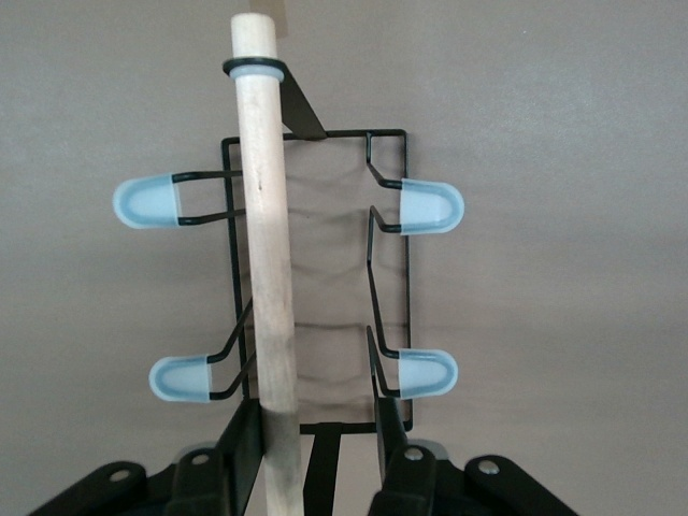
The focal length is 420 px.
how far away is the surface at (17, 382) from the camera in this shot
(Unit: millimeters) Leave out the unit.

339

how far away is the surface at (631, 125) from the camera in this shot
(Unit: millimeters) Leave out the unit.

287

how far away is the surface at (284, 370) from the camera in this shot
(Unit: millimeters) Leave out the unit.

143

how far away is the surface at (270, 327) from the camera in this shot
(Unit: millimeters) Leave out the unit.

139

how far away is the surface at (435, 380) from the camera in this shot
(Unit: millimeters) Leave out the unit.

170

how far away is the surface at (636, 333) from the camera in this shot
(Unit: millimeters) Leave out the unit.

312

